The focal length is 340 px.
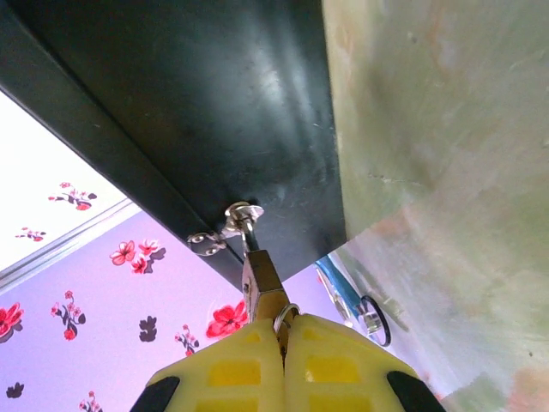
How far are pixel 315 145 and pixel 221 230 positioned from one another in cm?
5.8

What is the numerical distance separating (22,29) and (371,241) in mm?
178

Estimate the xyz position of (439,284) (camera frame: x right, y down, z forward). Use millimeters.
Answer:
(68, 32, 138)

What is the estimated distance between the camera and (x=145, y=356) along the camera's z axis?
0.73m

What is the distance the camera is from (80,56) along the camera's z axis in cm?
7.9

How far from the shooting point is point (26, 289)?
32.24 inches

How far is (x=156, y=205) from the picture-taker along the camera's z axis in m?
0.13

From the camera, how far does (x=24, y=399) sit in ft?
2.39

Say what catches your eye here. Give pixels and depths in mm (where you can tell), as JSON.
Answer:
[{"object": "padlock", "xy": [264, 278], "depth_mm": 104}, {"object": "silver ring", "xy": [285, 312]}]

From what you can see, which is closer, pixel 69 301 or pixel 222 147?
pixel 222 147

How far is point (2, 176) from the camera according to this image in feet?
2.01

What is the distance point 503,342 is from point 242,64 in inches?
5.01

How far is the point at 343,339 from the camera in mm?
77

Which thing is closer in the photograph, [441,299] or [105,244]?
[441,299]

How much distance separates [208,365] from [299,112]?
93 mm

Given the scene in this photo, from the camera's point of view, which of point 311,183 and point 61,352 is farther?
point 61,352

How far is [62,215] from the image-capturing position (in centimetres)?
77.6

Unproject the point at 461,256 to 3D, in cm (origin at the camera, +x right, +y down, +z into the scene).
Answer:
(6.0, 1.6, 10.8)
